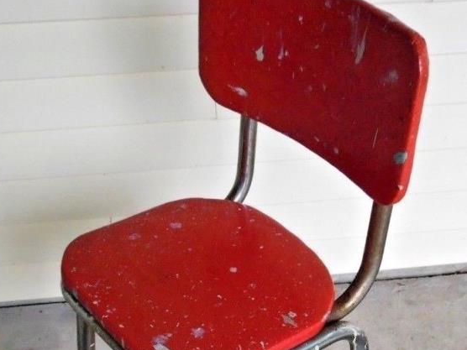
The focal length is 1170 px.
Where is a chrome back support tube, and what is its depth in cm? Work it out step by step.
Pixel: (366, 263)
Edges: (342, 318), (390, 205)
Size in pixels = √((390 - 342)² + (318 - 205)²) = 123 px
Physical size ≈ 17.0 cm
Depth = focal length · physical size / size in pixels = 1170 · 17.0 / 123 = 161.7 cm
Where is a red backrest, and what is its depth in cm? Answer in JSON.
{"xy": [315, 66], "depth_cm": 161.2}
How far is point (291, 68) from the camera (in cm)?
165.7
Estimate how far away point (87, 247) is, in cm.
175.4
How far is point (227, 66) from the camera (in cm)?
176.6
